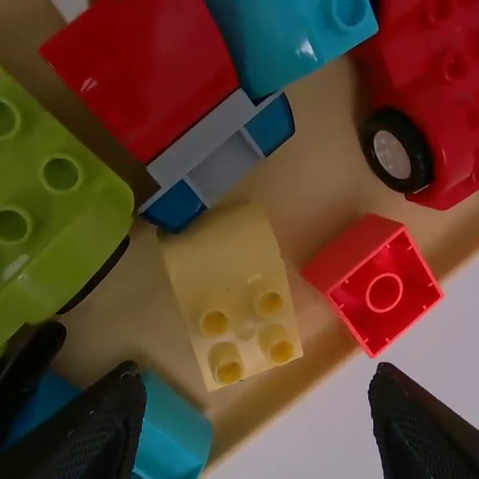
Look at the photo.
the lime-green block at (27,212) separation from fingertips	66 millimeters
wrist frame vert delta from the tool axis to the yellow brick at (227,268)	up by 19 millimeters
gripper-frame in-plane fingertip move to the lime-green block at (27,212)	left by 50 millimeters, up by 42 millimeters
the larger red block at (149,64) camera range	81 millimeters
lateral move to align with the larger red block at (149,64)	left by 22 millimeters
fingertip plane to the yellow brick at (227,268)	24 millimeters
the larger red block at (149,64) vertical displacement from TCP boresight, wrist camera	up by 71 millimeters
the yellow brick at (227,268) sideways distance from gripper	left by 8 millimeters
